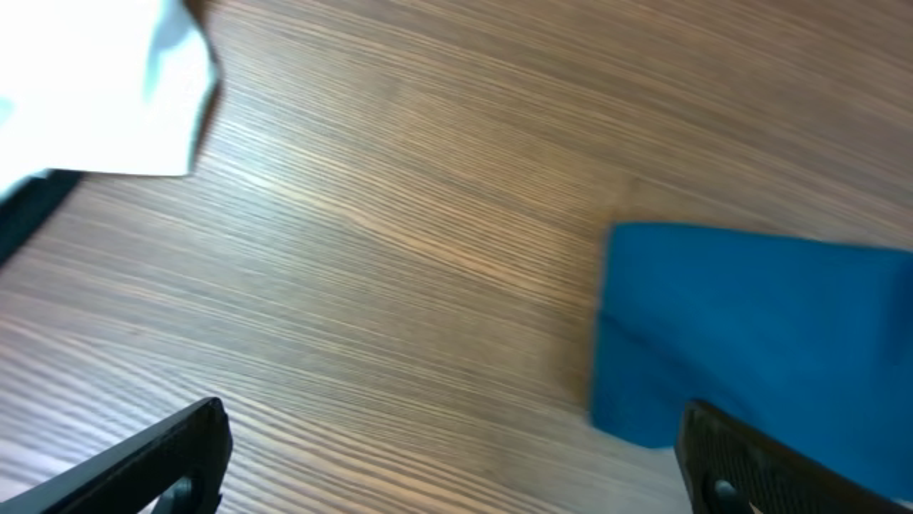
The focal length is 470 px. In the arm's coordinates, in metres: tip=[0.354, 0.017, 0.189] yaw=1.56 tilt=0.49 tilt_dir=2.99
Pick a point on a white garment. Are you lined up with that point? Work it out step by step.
White garment: at (106, 59)
Spot straight below the gripper: (431, 320)
Offset right in the image ≈ -0.177 m
Offset up in the image ≈ 0.143 m
Image right, in the arm's axes = (cos(yaw), sin(yaw)) = (cos(1.56), sin(1.56)) = (0.011, 1.000)
Image up, in the arm's axes = (-sin(yaw), cos(yaw)) = (-1.000, 0.011)
Move = offset right × image right + offset up × image up = -0.177 × (0.011, 1.000) + 0.143 × (-1.000, 0.011) = (-0.145, -0.175) m
Target = tip + move = (0.354, 0.017) + (-0.145, -0.175) = (0.209, -0.158) m
Length of the move = √((-0.145)² + (-0.175)²) = 0.227 m
Lined up (within 0.02 m)? 0.227 ≥ 0.02, so no
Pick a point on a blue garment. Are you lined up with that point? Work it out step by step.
Blue garment: at (752, 321)
Spot straight below the gripper: (431, 320)
Offset right in the image ≈ 0.218 m
Offset up in the image ≈ -0.002 m
Image right, in the arm's axes = (cos(yaw), sin(yaw)) = (cos(1.56), sin(1.56)) = (0.011, 1.000)
Image up, in the arm's axes = (-sin(yaw), cos(yaw)) = (-1.000, 0.011)
Move = offset right × image right + offset up × image up = 0.218 × (0.011, 1.000) + (-0.002) × (-1.000, 0.011) = (0.004, 0.218) m
Target = tip + move = (0.354, 0.017) + (0.004, 0.218) = (0.358, 0.235) m
Length of the move = √(0.004² + 0.218²) = 0.218 m
Lined up (within 0.02 m)? 0.218 ≥ 0.02, so no
